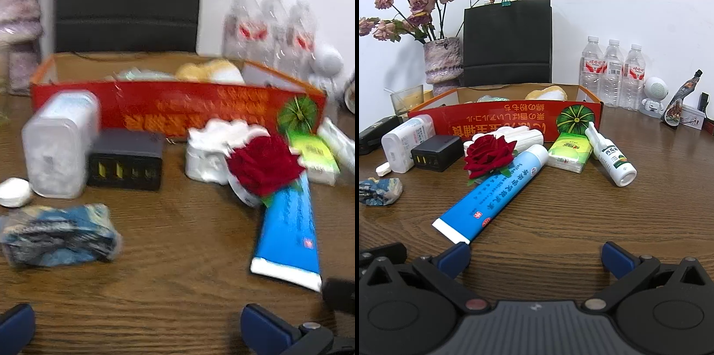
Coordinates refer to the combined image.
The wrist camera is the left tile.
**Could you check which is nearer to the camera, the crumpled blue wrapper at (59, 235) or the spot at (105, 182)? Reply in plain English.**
Of the crumpled blue wrapper at (59, 235) and the spot at (105, 182), the one in front from the camera's view is the crumpled blue wrapper at (59, 235).

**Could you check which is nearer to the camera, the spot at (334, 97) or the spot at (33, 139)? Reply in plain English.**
Of the spot at (334, 97) and the spot at (33, 139), the one in front from the camera's view is the spot at (33, 139).

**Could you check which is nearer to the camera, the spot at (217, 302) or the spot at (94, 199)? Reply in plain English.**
Of the spot at (217, 302) and the spot at (94, 199), the one in front from the camera's view is the spot at (217, 302).

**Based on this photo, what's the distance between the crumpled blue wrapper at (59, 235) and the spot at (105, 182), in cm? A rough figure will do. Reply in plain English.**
The estimated distance from the spot at (105, 182) to the crumpled blue wrapper at (59, 235) is 9 centimeters.

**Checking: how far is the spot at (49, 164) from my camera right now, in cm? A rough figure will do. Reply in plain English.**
As far as I can tell, the spot at (49, 164) is 22 centimeters from the camera.

